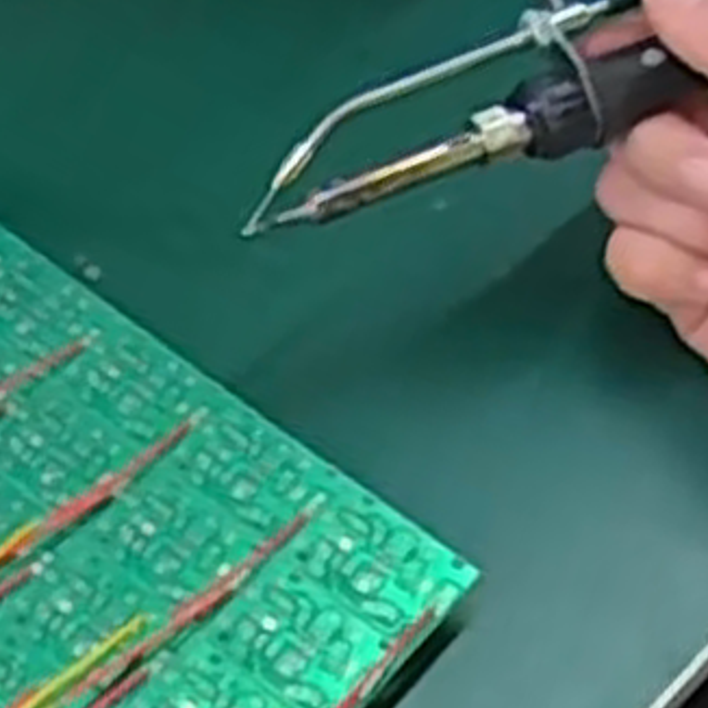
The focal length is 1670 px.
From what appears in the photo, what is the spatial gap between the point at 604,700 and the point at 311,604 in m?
0.064

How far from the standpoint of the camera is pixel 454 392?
417 mm

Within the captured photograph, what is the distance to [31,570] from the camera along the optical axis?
36.0cm

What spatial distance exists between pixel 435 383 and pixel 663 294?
0.191 feet

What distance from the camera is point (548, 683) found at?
369 mm

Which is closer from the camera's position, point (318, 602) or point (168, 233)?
point (318, 602)

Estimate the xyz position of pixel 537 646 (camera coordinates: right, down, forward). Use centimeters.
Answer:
(3.9, 6.2, 37.3)

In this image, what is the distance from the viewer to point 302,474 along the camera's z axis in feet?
1.251

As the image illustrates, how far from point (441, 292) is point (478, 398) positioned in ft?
0.115

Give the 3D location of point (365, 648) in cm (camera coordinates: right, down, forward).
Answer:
(0.2, 6.1, 35.7)

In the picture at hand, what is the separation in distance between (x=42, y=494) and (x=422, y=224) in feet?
0.421

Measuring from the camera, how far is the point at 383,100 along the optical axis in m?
0.384

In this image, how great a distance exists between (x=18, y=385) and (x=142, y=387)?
29 mm

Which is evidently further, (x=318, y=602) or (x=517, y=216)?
(x=517, y=216)

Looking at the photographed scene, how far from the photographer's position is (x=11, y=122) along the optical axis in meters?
0.465

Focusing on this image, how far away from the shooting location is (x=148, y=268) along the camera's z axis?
1.405 feet

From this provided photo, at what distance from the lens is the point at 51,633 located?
1.158ft

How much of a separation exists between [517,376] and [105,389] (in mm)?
102

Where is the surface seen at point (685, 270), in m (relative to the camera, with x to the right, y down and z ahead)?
(0.077, -0.020, 0.402)

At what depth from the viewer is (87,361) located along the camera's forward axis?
39.6 centimetres
